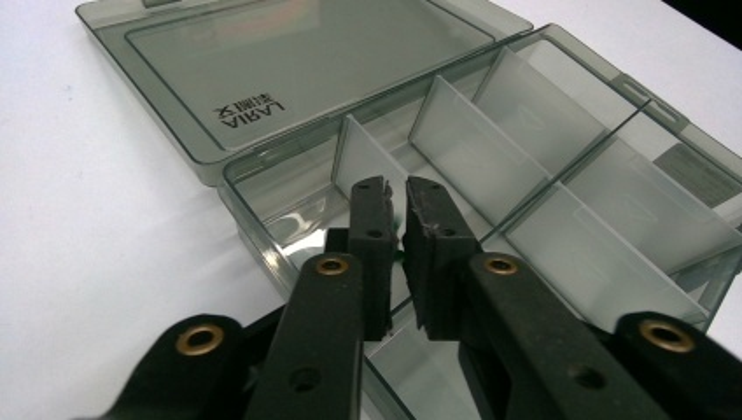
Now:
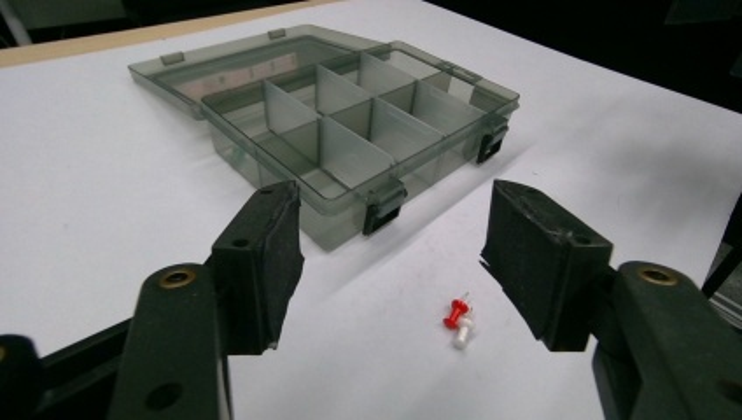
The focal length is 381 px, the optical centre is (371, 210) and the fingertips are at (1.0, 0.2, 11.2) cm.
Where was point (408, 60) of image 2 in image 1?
[563, 63]
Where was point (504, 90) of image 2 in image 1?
[733, 156]
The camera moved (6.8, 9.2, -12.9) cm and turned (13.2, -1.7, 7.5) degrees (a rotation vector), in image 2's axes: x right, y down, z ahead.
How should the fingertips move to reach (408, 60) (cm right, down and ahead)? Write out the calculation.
In image 1: (563, 63)
Lens distortion: small
Corrected for the turn = (563, 63) rotated by (-13.2, 1.7, -7.5) degrees = (550, 133)
Parallax in x = 550 - 408 = 142 px
Pixels from centre = 550 - 371 = 179 px
Depth = (focal length · move right - pixels from centre · move ahead) / parallax = (381 · 6.8 - 179 · (-12.9)) / 142 = (2590.8 - (-2309.1)) / 142 = 4899.9 / 142 = 34.5 cm
Right of the camera = (x - centre x) · depth / focal length = (408 - 371) · 34.5 / 381 = 3.4 cm
Down from the camera = (y - centre y) · depth / focal length = (60 - 210) · 34.5 / 381 = -13.6 cm
From the fingertips = (right, down, depth) - fingertips = (3.4, -13.6, 34.5) - (1.0, 0.2, 11.2) = (2.4, -13.8, 23.3) cm
Between the fingers? no
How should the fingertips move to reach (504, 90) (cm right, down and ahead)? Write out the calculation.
In image 1: (733, 156)
Lens distortion: small
Corrected for the turn = (733, 156) rotated by (-13.2, 1.7, -7.5) degrees = (743, 196)
Parallax in x = 743 - 504 = 239 px
Pixels from centre = 743 - 371 = 372 px
Depth = (focal length · move right - pixels from centre · move ahead) / parallax = (381 · 6.8 - 372 · (-12.9)) / 239 = (2590.8 - (-4798.8)) / 239 = 7389.6 / 239 = 30.9 cm
Right of the camera = (x - centre x) · depth / focal length = (504 - 371) · 30.9 / 381 = 10.8 cm
Down from the camera = (y - centre y) · depth / focal length = (90 - 210) · 30.9 / 381 = -9.7 cm
From the fingertips = (right, down, depth) - fingertips = (10.8, -9.7, 30.9) - (1.0, 0.2, 11.2) = (9.8, -9.9, 19.7) cm
Between the fingers? no
